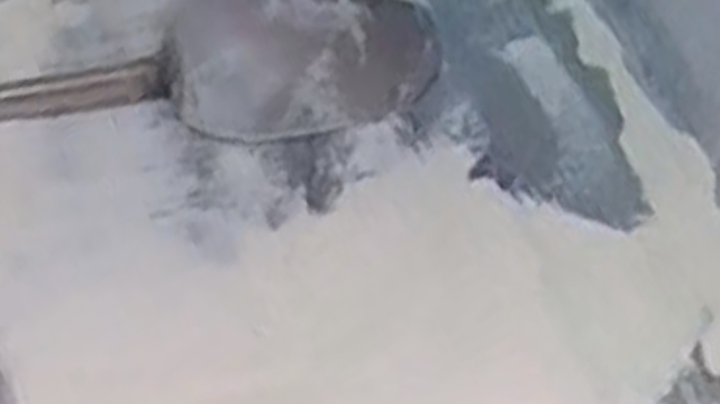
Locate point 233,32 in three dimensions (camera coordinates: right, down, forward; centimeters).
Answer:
(-7.9, -10.6, 78.7)

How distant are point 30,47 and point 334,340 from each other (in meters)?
0.339

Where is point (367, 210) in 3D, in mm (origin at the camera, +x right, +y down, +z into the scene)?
(4, 5, 778)

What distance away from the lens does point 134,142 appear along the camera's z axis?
0.795 metres

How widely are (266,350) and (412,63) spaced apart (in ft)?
0.874

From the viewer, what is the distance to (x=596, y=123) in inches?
34.04

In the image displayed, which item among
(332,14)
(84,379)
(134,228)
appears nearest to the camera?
(84,379)

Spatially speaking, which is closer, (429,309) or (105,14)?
(429,309)

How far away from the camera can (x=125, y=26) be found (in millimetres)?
906

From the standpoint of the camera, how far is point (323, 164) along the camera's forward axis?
80.3cm

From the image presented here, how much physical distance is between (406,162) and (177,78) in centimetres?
15.5

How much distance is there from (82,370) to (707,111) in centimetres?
42.4

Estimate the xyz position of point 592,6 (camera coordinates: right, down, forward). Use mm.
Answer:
(167, -141, 942)

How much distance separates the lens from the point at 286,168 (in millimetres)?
800

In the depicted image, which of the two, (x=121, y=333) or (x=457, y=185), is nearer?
(x=121, y=333)

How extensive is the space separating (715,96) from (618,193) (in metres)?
0.083

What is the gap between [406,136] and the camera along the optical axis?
829mm

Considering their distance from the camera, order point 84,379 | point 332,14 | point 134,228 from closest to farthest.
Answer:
1. point 84,379
2. point 134,228
3. point 332,14

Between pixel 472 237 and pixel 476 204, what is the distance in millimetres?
32

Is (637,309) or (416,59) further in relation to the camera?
(416,59)

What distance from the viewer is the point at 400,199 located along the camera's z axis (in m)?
0.786

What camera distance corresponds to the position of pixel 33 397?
0.649 metres

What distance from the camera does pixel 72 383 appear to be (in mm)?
657
